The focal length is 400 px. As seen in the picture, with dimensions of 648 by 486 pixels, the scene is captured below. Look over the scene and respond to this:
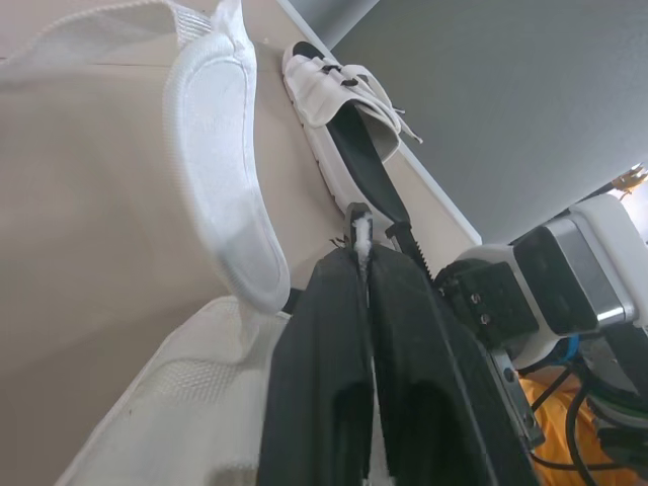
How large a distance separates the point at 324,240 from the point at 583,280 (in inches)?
7.27

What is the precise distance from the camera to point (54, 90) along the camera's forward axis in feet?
0.640

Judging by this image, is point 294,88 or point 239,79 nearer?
point 239,79

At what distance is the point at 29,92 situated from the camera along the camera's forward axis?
0.184 m

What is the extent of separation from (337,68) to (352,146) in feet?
0.265

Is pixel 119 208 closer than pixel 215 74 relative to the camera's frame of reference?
No

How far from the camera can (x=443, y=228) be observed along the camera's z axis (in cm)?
57.3

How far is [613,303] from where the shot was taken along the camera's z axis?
14.0 cm

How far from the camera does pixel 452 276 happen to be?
0.643 feet

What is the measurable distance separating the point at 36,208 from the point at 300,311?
139mm

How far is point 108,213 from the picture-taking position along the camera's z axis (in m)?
0.175

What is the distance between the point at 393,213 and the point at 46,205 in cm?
25.3

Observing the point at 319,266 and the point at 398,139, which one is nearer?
the point at 319,266

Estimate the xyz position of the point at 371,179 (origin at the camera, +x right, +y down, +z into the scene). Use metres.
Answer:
(0.041, -0.055, 0.359)

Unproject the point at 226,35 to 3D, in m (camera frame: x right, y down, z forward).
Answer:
(-0.025, -0.052, 0.101)

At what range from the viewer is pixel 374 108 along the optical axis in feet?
1.288

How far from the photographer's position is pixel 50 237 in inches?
5.90

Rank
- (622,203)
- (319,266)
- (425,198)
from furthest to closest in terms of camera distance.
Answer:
1. (425,198)
2. (622,203)
3. (319,266)

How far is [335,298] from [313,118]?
1.107 feet

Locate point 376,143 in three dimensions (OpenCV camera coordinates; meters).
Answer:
(0.054, -0.104, 0.427)

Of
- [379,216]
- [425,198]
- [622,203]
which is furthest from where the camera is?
[425,198]

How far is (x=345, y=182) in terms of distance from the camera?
13.38 inches

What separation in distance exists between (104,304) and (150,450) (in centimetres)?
7.0
